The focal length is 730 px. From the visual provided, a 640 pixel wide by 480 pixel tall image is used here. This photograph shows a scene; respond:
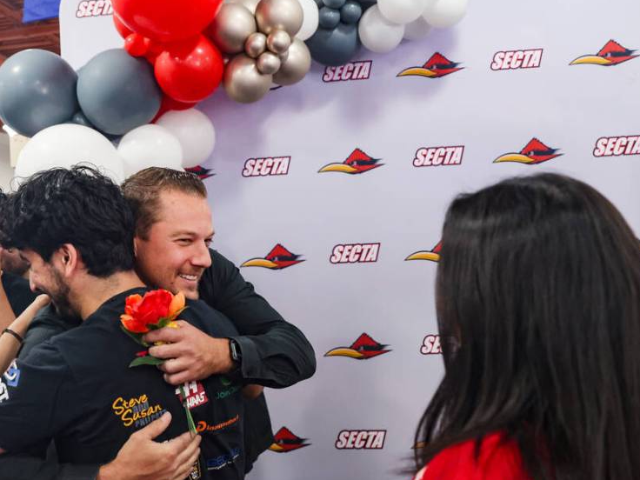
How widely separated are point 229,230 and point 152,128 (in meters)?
0.53

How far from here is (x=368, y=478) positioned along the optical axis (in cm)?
274

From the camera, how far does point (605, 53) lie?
269cm

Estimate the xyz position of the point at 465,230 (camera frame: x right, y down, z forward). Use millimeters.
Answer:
(170, -11, 856)

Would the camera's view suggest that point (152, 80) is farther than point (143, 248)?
Yes

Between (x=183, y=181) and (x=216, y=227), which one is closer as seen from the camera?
(x=183, y=181)

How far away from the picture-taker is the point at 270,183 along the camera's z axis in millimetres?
2885

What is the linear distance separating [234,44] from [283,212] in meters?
0.67

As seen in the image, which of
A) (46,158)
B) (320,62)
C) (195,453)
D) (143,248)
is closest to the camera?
(195,453)

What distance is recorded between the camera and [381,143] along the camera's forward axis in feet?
9.23

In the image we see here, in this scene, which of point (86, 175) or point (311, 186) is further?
point (311, 186)

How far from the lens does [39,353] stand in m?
1.29

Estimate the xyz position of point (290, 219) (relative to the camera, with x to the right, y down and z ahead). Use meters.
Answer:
(-0.12, -0.08, 2.87)

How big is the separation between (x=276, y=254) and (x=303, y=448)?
77 centimetres

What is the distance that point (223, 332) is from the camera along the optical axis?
160 centimetres

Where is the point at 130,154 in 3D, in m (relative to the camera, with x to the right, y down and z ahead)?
(-0.66, -0.30, 2.53)

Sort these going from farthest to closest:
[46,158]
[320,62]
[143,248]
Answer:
[320,62]
[46,158]
[143,248]

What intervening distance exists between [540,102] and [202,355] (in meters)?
1.83

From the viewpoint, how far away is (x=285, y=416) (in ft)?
9.23

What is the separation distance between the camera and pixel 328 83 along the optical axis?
9.33ft

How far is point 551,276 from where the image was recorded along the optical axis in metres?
0.81

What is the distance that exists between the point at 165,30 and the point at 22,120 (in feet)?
1.98

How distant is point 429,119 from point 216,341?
1.59 meters
